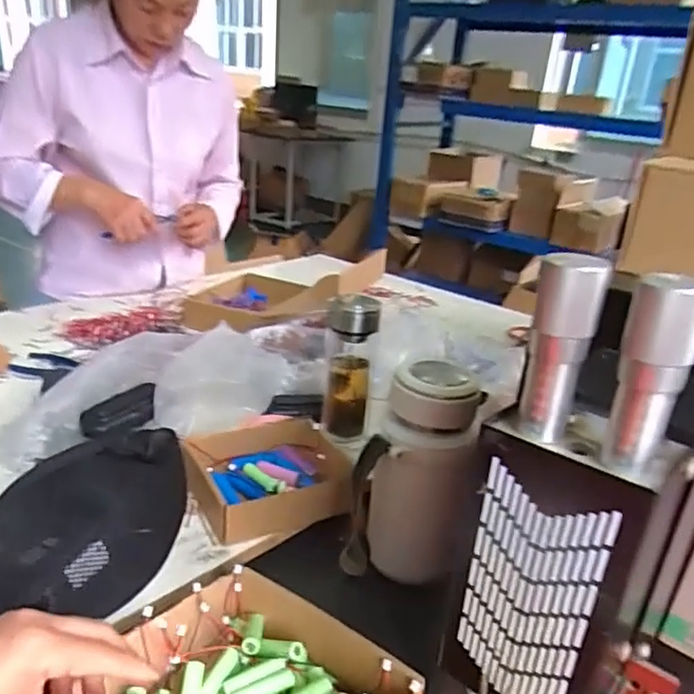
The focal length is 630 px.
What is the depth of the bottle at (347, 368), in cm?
78.7
